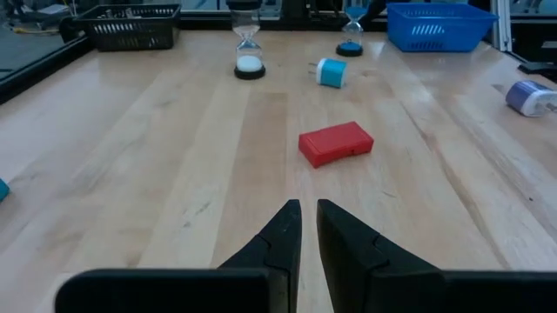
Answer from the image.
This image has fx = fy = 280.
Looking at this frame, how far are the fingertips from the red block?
Approx. 15.9 centimetres
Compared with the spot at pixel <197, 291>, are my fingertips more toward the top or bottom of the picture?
Top
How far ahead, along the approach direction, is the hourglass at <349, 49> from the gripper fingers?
Approx. 39.7 centimetres
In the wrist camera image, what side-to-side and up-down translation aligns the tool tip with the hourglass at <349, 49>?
10.1 centimetres to the right, 6.8 centimetres up
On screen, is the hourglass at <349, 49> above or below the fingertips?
Above
